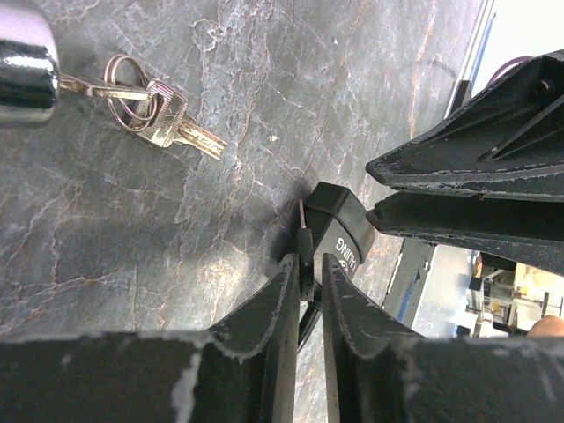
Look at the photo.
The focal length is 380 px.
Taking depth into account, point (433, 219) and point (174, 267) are 9.4 centimetres apart.
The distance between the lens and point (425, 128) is 36.3 centimetres.
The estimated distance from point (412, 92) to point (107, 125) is 27.2 centimetres.
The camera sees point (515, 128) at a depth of 12.7 centimetres.
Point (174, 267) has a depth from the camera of 13.9 centimetres.
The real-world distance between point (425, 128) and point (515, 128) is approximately 24.8 centimetres.
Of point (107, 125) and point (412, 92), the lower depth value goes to point (107, 125).
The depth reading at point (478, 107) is 13.2 centimetres.
